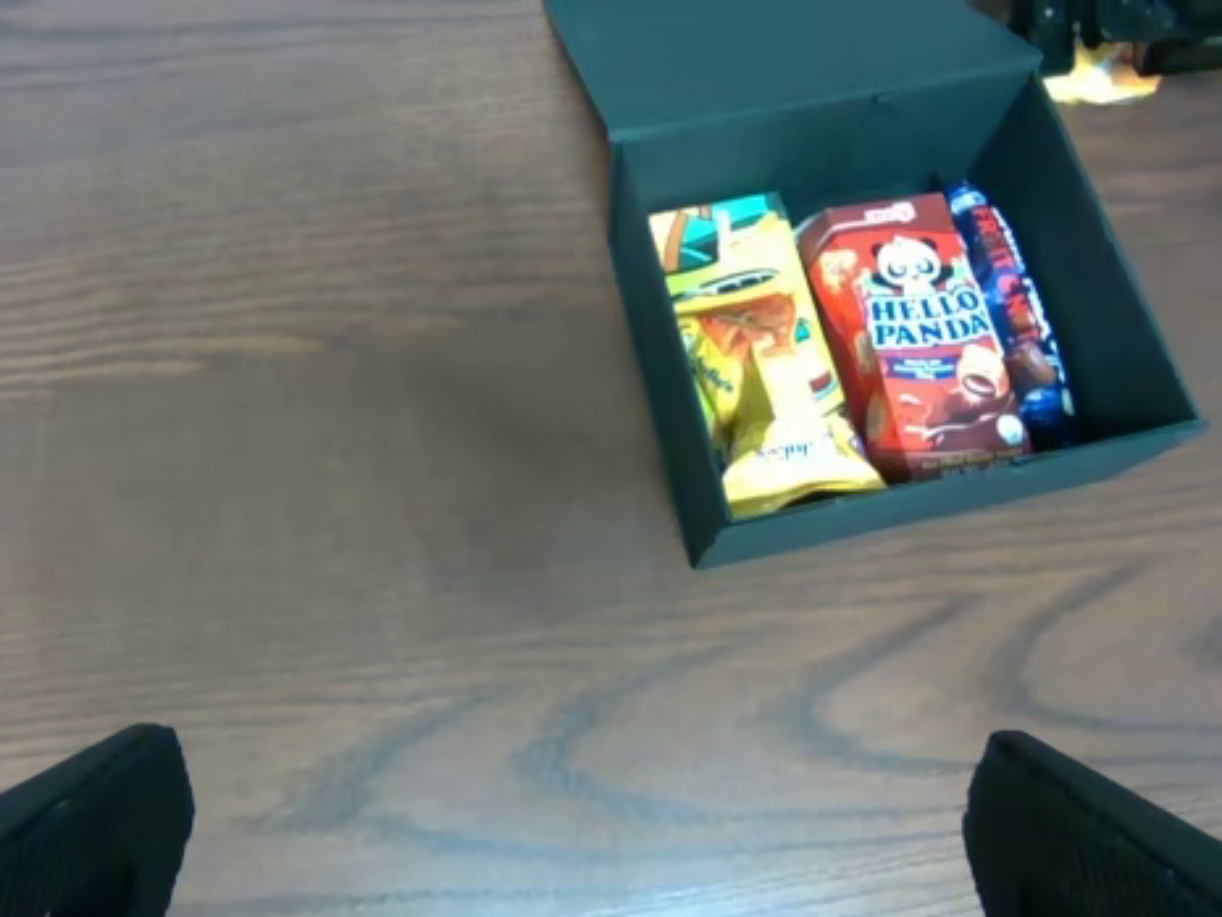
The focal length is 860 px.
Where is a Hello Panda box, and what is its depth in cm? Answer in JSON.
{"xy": [907, 319], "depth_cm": 37.4}
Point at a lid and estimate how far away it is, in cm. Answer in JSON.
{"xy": [684, 61], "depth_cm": 40.8}
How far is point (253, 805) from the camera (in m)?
0.367
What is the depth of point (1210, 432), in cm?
41.1
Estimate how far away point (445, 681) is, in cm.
38.2
